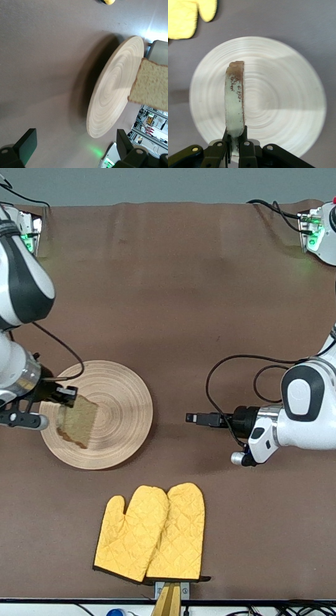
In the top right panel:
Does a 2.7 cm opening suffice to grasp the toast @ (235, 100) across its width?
Yes
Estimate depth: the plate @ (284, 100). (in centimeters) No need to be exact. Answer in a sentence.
From where the picture was taken, the plate @ (284, 100) is about 31 cm away.
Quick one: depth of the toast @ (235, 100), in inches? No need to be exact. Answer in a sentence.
The estimated depth of the toast @ (235, 100) from the camera is 5 in.
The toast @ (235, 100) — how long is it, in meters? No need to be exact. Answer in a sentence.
Measured along its longest side, the toast @ (235, 100) is about 0.09 m.
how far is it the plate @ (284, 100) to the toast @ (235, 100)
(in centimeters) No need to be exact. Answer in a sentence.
Measured point to point, the plate @ (284, 100) and the toast @ (235, 100) are 21 cm apart.
